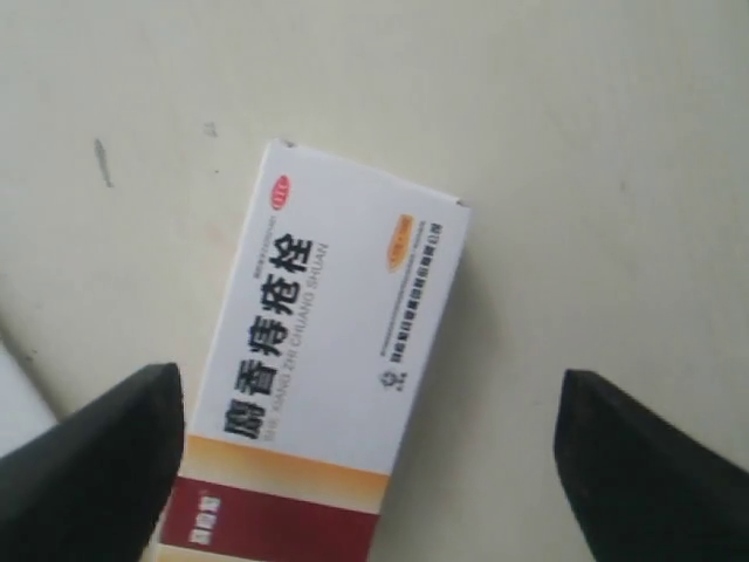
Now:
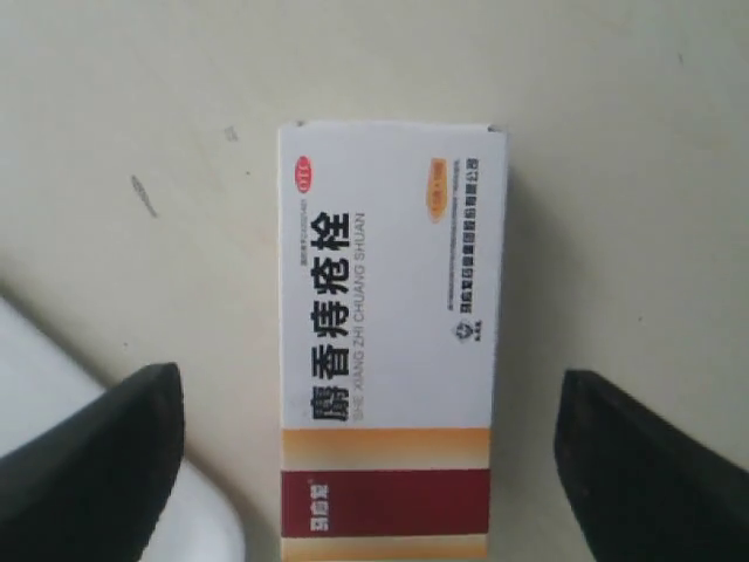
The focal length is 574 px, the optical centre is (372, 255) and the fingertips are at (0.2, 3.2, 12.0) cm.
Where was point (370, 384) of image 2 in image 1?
[288, 409]
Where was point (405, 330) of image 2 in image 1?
[335, 365]
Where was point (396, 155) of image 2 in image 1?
[371, 201]
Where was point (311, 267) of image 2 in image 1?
[263, 282]
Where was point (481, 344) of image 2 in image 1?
[402, 395]
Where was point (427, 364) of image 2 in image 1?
[348, 402]
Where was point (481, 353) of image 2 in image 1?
[400, 402]
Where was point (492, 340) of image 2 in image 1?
[412, 393]
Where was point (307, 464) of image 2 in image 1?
[204, 474]
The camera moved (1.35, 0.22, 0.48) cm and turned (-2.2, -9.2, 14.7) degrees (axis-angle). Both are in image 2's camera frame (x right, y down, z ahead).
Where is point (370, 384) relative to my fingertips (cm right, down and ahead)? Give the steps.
Same point in image 1: (288, 409)
Lens distortion: small
Corrected for the turn = (288, 409) rotated by (2.2, 9.2, -14.7) degrees = (418, 389)
Disparity in x = 418 - 370 = 48 px
Pixels from centre = 418 - 372 = 46 px
Depth = (focal length * move right - pixels from centre * move ahead) / disparity = (574 * 1.35 - 46 * 0.48) / 48 = (774.9 - 22.08) / 48 = 752.82 / 48 = 15.7 cm
Right of the camera = (x - centre x) * depth / focal length = (370 - 372) * 15.7 / 574 = -0.1 cm
Down from the camera = (y - centre y) * depth / focal length = (384 - 255) * 15.7 / 574 = 3.5 cm
From the fingertips = (right, down, depth) - fingertips = (-0.1, 3.5, 15.7) - (0.2, 3.2, 12.0) = (-0.3, 0.3, 3.7) cm
Between the fingers? no
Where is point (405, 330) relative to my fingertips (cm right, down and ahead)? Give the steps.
Same point in image 1: (335, 365)
Lens distortion: small
Corrected for the turn = (335, 365) rotated by (2.2, 9.2, -14.7) degrees = (453, 337)
Disparity in x = 453 - 405 = 48 px
Pixels from centre = 453 - 372 = 81 px
Depth = (focal length * move right - pixels from centre * move ahead) / disparity = (574 * 1.35 - 81 * 0.48) / 48 = (774.9 - 38.88) / 48 = 736.02 / 48 = 15.3 cm
Right of the camera = (x - centre x) * depth / focal length = (405 - 372) * 15.3 / 574 = 0.9 cm
Down from the camera = (y - centre y) * depth / focal length = (330 - 255) * 15.3 / 574 = 2.0 cm
From the fingertips = (right, down, depth) - fingertips = (0.9, 2.0, 15.3) - (0.2, 3.2, 12.0) = (0.7, -1.2, 3.3) cm
Between the fingers? no
